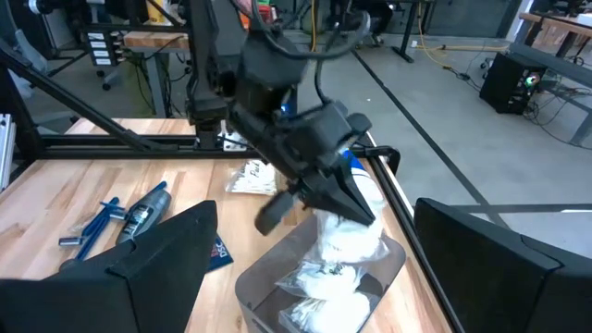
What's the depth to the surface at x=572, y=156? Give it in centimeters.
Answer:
252.5 cm
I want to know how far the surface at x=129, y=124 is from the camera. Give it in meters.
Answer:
0.766 m
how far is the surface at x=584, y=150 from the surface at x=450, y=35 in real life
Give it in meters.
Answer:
3.345 m
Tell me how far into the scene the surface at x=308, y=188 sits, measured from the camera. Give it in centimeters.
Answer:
31.8 cm
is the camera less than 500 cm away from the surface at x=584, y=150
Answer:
yes
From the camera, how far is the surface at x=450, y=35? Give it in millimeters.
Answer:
5206 mm
